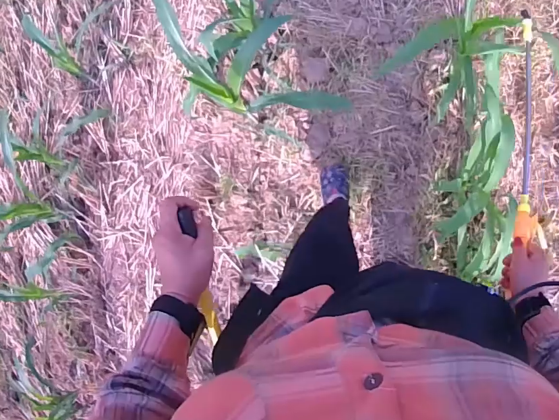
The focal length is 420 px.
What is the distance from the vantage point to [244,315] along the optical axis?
2.056 ft

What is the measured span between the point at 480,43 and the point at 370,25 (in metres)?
0.368

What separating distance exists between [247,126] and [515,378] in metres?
1.208

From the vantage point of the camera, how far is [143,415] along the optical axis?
352 mm

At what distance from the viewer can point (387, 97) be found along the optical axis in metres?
1.193

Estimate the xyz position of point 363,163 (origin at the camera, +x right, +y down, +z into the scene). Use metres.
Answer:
(0.248, -0.138, 1.204)

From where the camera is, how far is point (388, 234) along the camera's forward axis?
1.194m

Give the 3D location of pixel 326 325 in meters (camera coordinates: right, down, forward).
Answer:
(0.036, 0.098, 0.342)

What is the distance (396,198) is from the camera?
118.8 centimetres

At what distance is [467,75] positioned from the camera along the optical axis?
980mm

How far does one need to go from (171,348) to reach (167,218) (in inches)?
5.73

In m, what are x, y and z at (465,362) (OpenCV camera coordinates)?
(0.117, 0.107, 0.245)

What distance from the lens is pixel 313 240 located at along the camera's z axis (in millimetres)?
874

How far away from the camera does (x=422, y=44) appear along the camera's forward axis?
1.150 metres

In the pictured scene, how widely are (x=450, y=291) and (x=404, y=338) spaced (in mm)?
73

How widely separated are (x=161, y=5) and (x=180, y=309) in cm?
75.6

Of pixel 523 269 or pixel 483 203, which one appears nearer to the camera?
pixel 523 269

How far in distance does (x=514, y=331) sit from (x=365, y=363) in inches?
8.32

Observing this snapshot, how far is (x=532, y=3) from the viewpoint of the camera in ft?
3.488
